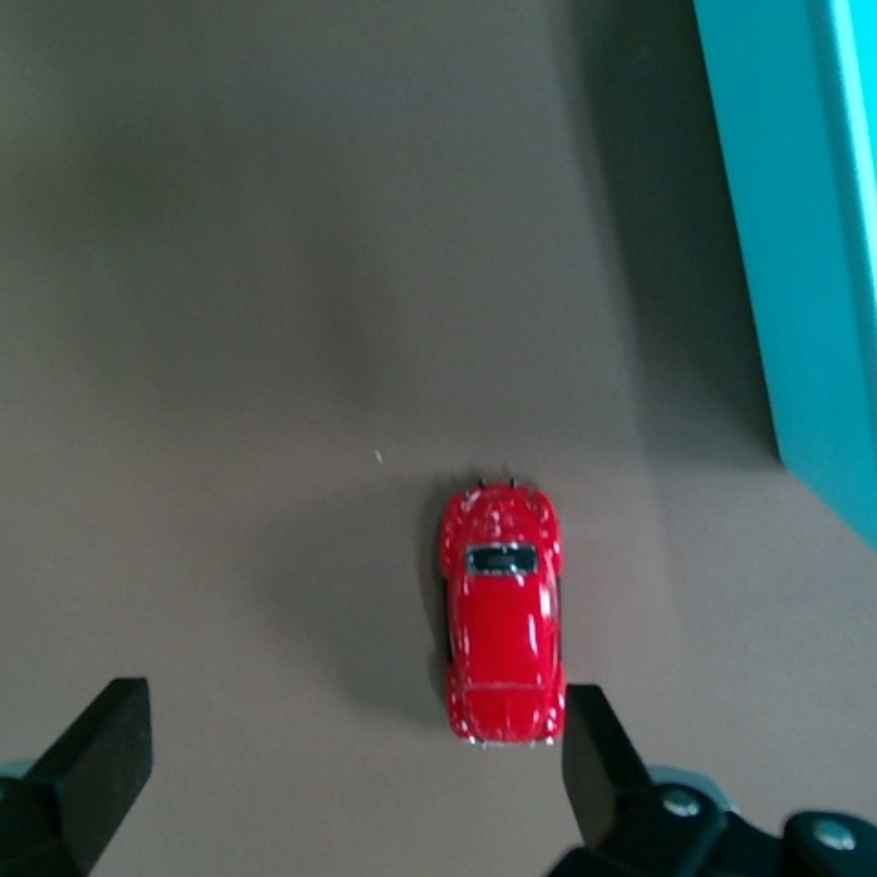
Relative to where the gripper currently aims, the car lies 4.4 cm to the right and 0.7 cm up.
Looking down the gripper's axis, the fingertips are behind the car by 8.9 cm.
